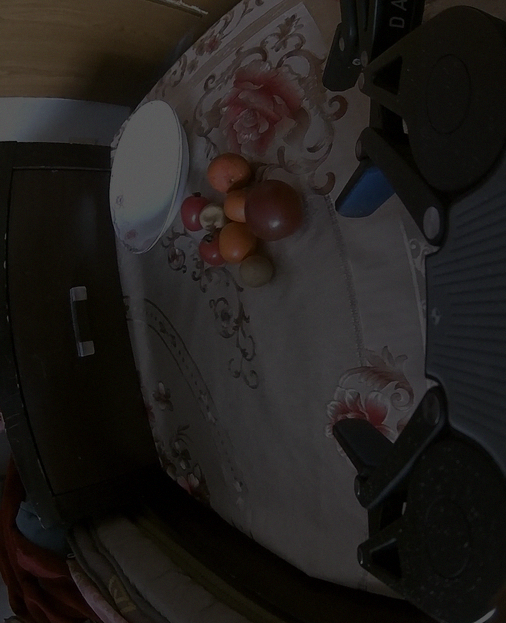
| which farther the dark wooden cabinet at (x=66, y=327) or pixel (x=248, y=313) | The dark wooden cabinet at (x=66, y=327) |
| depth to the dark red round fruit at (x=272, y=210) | 19.1 cm |
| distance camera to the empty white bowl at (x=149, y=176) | 34.0 cm |
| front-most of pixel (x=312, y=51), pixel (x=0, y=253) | Pixel (x=312, y=51) |
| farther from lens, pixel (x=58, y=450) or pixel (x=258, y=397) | Pixel (x=58, y=450) |
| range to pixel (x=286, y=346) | 23.5 cm |
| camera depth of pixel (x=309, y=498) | 22.6 cm |
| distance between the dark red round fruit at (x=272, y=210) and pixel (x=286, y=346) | 10.0 cm |
